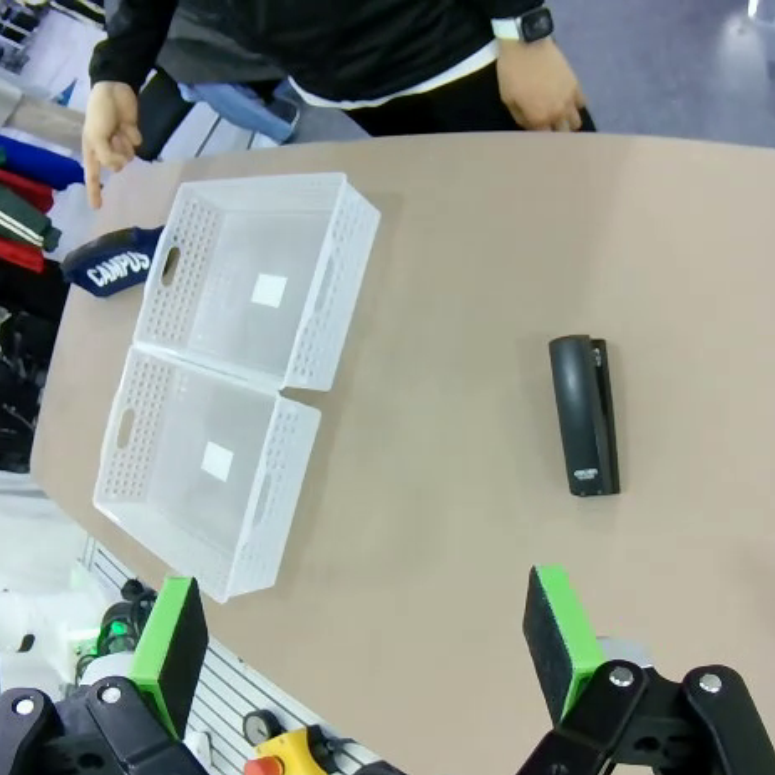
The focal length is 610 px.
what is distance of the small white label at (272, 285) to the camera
It's roughly 68.7 centimetres from the lens.

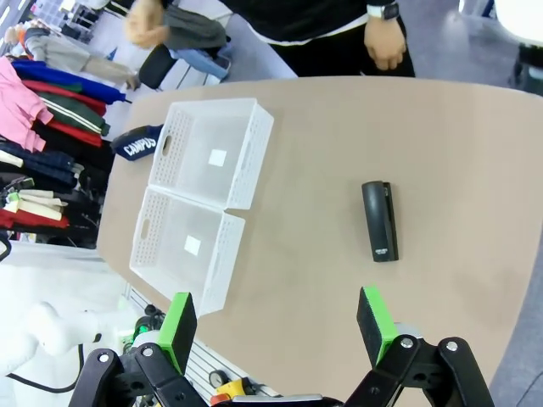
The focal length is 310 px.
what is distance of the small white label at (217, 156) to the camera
It's roughly 68.3 centimetres from the lens.

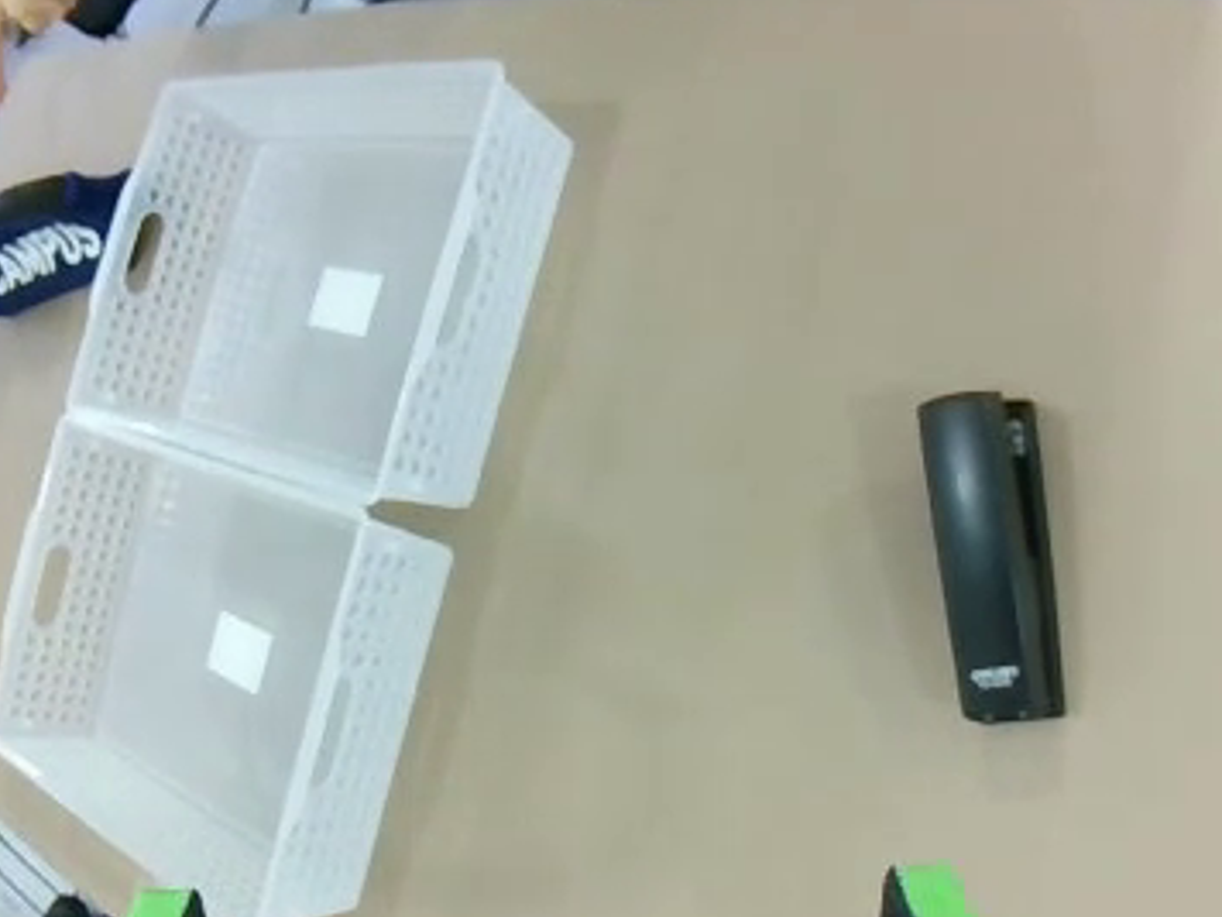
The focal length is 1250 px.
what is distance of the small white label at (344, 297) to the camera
It's roughly 69.0 centimetres from the lens.

